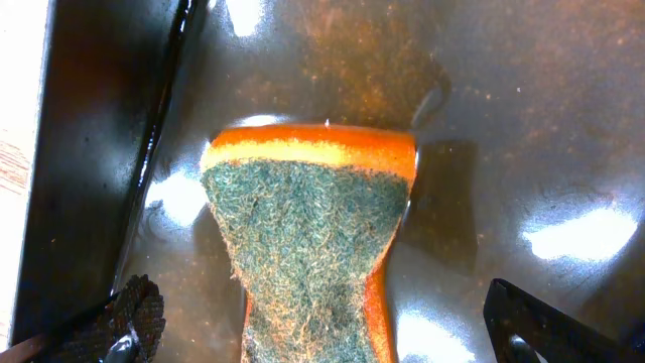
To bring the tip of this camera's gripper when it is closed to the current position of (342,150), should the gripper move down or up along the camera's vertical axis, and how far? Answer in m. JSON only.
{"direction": "up", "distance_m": 0.043}

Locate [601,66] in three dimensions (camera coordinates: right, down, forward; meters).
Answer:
(0.073, -0.031, 0.086)

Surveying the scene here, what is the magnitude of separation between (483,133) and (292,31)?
6.4cm

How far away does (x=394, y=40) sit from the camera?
93 millimetres

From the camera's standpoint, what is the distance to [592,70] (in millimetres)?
86

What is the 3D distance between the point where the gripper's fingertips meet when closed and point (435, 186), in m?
0.050

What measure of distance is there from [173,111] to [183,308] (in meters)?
0.084

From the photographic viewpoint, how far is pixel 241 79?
0.343 feet

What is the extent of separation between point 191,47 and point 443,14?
0.252ft

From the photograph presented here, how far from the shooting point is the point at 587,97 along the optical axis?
0.290 ft

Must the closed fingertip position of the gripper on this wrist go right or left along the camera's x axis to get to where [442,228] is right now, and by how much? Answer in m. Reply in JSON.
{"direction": "right", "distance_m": 0.040}

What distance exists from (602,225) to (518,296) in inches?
1.74

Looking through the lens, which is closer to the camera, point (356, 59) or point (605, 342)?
point (605, 342)

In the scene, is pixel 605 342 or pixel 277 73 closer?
pixel 605 342

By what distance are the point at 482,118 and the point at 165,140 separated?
10.5cm

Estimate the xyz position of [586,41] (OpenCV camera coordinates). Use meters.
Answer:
(0.068, -0.037, 0.085)

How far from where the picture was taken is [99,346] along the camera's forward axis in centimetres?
7.0

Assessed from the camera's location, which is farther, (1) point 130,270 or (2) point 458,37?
(1) point 130,270

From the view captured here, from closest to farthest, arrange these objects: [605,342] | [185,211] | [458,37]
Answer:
[605,342]
[458,37]
[185,211]

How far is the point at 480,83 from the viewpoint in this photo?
0.092 meters

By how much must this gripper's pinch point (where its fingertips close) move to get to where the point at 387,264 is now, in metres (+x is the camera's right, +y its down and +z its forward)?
(0.023, -0.004, 0.022)

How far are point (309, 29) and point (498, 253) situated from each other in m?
0.093

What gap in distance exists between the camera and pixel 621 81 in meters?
0.086

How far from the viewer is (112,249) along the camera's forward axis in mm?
127

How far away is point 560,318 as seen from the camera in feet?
0.227

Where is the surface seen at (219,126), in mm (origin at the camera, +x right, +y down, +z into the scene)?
(-36, -19, 111)

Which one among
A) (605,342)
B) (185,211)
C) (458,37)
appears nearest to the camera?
(605,342)
